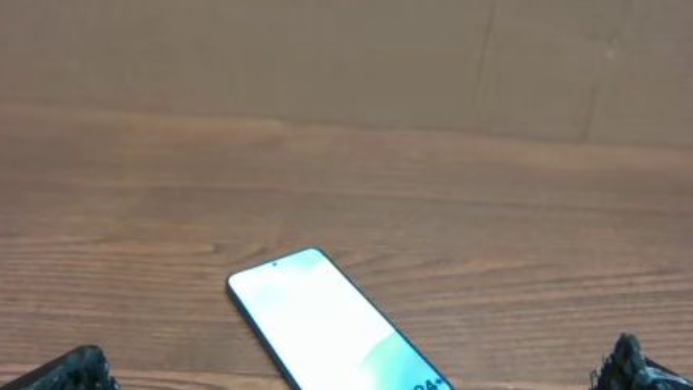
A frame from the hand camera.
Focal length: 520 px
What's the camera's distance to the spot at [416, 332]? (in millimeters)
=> The depth is 335 millimeters.
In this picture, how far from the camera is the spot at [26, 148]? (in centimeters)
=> Maybe 51.6 centimeters.
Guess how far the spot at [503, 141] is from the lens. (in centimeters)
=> 60.8 centimeters.
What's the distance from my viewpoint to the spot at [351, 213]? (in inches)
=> It's roughly 17.8 inches from the lens.
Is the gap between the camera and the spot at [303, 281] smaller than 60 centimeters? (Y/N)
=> Y
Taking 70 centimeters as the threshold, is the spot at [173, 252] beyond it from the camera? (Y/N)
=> N
